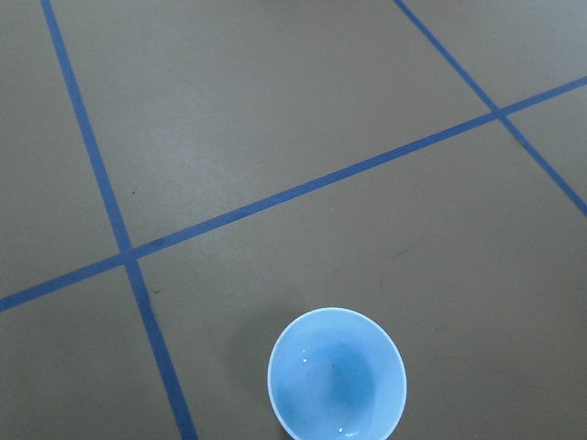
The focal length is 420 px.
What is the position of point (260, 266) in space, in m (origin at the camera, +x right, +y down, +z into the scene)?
(-0.028, 0.040, 0.350)

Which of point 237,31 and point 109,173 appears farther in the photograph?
point 237,31

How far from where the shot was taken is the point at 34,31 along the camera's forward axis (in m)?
0.46

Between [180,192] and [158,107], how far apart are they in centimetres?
10.4

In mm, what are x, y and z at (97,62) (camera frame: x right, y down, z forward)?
(-206, -164, 444)

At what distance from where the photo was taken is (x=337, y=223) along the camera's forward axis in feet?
1.24

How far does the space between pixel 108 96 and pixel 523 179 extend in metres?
0.42

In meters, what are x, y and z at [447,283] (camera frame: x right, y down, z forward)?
(0.130, 0.055, 0.359)

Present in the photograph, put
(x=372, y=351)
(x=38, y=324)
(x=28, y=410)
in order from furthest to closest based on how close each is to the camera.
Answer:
(x=38, y=324) > (x=28, y=410) > (x=372, y=351)

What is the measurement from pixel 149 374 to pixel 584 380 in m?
0.33

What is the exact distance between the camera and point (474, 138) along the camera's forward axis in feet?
1.45

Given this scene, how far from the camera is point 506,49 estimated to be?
518mm

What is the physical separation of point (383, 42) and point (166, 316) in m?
0.39

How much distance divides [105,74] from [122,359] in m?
0.29

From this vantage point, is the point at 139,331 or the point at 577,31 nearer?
the point at 139,331

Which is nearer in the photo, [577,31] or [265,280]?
[265,280]

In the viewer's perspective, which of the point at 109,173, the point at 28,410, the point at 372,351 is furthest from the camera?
the point at 109,173

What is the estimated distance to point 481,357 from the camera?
331 mm

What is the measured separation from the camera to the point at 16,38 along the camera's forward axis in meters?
0.45

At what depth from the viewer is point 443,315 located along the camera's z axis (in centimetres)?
34.5

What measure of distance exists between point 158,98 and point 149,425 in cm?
30.1

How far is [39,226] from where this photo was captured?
0.35m

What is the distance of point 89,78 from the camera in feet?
1.42
